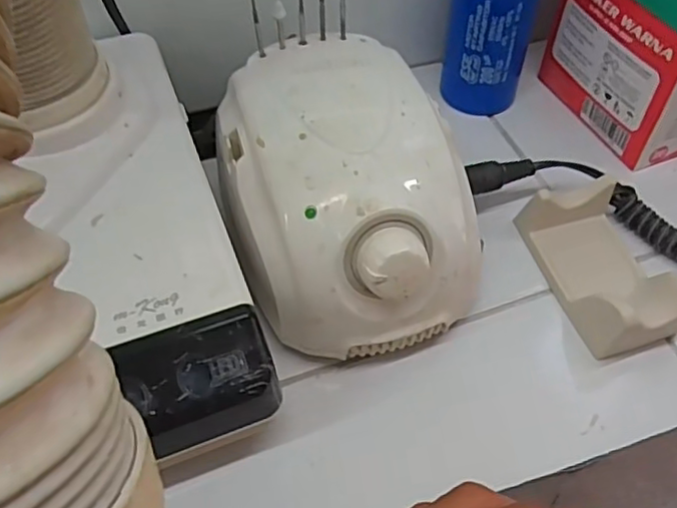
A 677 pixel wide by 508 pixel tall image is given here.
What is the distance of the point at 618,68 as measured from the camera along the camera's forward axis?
1.129ft

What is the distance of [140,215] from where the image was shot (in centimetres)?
25.5

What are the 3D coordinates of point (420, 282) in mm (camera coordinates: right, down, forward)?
(33, 11, 248)

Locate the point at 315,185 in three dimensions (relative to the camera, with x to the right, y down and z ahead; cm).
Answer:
(-0.9, -2.8, 25.6)

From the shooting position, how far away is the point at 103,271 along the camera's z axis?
236mm

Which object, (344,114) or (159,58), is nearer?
(344,114)

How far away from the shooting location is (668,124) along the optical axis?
33.5 centimetres

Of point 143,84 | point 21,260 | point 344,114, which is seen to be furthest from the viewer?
point 143,84

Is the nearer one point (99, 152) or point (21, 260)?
point (21, 260)

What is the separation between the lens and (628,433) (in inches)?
10.33

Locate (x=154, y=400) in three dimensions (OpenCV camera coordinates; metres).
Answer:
(-0.063, 0.050, 0.219)

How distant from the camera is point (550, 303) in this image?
1.004 ft

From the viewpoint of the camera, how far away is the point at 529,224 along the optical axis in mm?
325

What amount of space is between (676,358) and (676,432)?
0.129 ft

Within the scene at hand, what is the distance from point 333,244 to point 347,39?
11.6 cm

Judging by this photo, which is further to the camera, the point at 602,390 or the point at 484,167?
the point at 484,167

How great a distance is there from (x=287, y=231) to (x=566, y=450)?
0.148m

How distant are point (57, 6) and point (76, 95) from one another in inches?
1.50

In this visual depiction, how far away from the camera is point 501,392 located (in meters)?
0.280

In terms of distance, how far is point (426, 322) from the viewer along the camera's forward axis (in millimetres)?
271

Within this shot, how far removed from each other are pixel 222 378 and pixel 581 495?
0.490 ft

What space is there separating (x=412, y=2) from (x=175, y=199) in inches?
9.09

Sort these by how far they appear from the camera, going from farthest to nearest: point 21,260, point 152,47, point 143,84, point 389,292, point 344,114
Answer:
point 152,47
point 143,84
point 344,114
point 389,292
point 21,260
